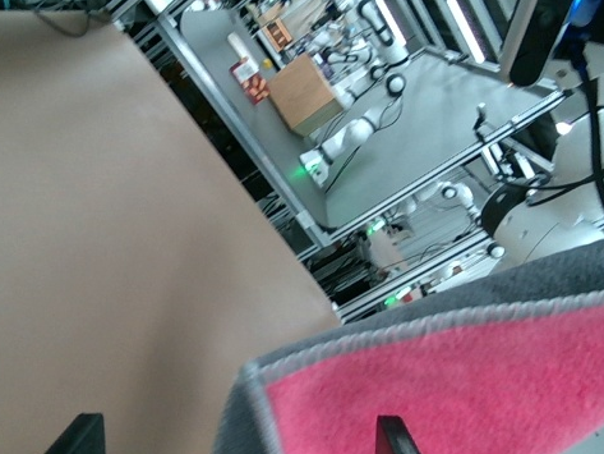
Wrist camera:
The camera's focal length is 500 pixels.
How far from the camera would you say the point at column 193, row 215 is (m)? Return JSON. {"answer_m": 1.128}
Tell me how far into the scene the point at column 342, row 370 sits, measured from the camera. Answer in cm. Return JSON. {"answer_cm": 20.3}
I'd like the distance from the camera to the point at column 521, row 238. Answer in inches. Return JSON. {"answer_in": 29.6}
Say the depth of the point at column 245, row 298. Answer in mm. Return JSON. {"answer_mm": 1122}
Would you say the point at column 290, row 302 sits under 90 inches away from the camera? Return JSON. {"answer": true}
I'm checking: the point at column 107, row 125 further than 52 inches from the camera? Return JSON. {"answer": false}
